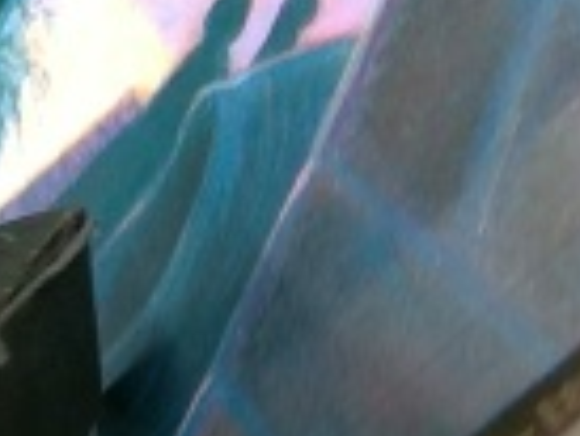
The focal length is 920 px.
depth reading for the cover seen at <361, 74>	97 millimetres
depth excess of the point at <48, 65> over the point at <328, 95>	38 millimetres
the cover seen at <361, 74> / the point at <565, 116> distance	23 millimetres
